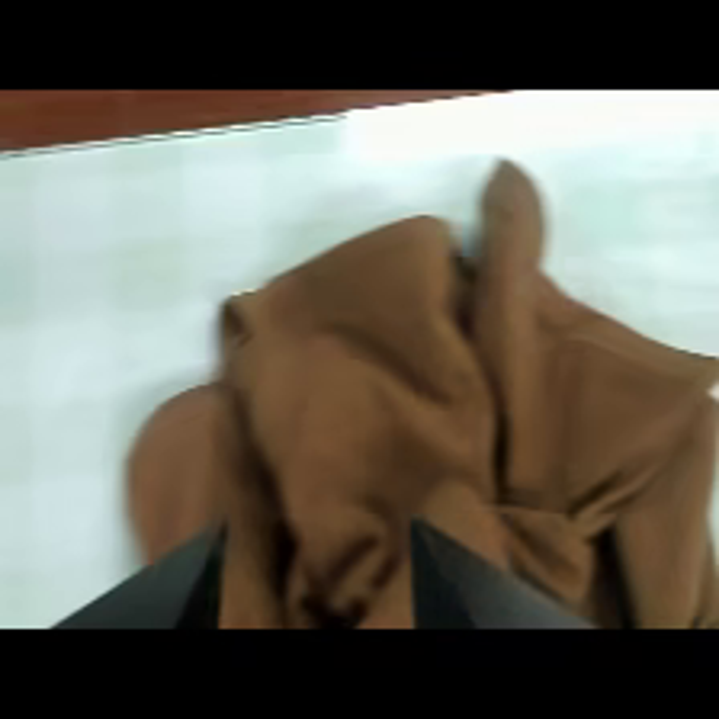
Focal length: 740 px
Could you check if the spot at x=155, y=601 is closer to the camera than 200 mm?
Answer: Yes
Could you tell me how far apart the spot at x=306, y=547 and the spot at x=630, y=605 really are in mm?
Answer: 148
What's the distance from my viewpoint to the spot at x=242, y=508 in mm?
Answer: 355
What's the range from the camera to the spot at x=537, y=460 in mm?
Answer: 346
Depth reading at the spot at x=630, y=605 in mm?
Answer: 332
What's the 3D distance the spot at x=425, y=271 to the spot at x=524, y=505 in mm?
Answer: 121
